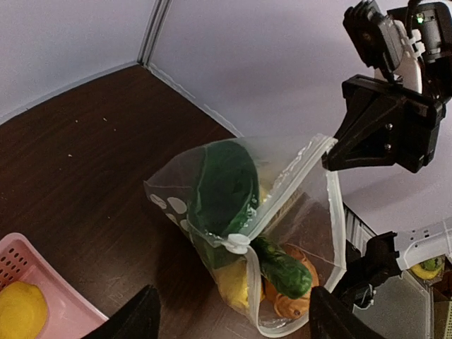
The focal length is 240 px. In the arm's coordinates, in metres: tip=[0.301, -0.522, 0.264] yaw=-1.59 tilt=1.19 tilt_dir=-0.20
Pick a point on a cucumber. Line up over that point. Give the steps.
Cucumber: pixel (289, 275)
Going straight down, the gripper lands at: (154, 328)
Error right in the picture ≈ 0.063 m
Error up in the picture ≈ 0.030 m
Picture right, in the arm's axes = (cos(yaw), sin(yaw)) = (cos(-1.59), sin(-1.59)) = (-0.019, -1.000)
Picture up, in the arm's axes = (-sin(yaw), cos(yaw)) = (1.000, -0.019)
Move = error right · picture right + error up · picture up = 0.063 · (-0.019, -1.000) + 0.030 · (1.000, -0.019) = (0.029, -0.064) m
Goal = tip + move = (0.301, -0.522) + (0.029, -0.064) = (0.330, -0.586) m
Distance to move = √(0.029² + (-0.064)²) = 0.070 m
Lined up to begin with (within 0.02 m)? 0.070 ≥ 0.02, so no
